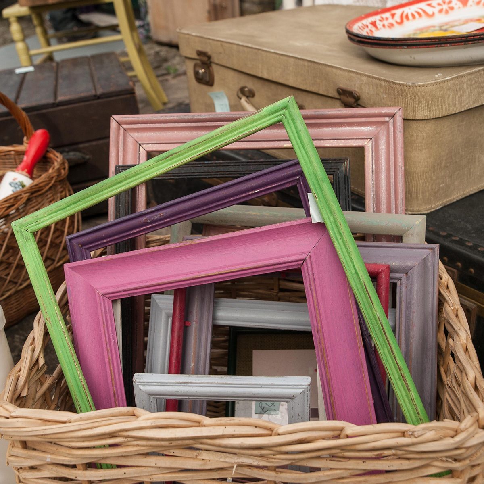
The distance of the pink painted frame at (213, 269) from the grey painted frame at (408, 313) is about 9.7in.
